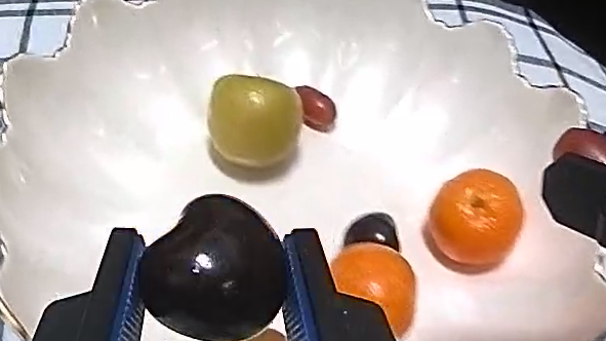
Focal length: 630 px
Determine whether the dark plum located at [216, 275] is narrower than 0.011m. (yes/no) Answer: No
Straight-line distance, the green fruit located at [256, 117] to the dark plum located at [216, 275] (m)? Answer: 0.191m
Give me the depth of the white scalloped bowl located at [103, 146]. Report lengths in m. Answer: 0.308m
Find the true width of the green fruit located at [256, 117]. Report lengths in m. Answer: 0.045m
